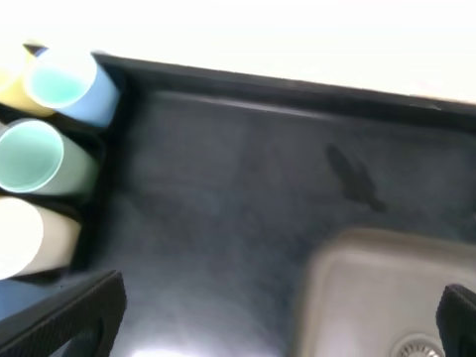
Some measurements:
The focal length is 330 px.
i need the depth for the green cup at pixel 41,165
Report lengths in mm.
Close to 341 mm.
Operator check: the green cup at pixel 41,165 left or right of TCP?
left
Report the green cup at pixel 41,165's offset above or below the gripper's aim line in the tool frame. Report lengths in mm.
Go 70 mm down.
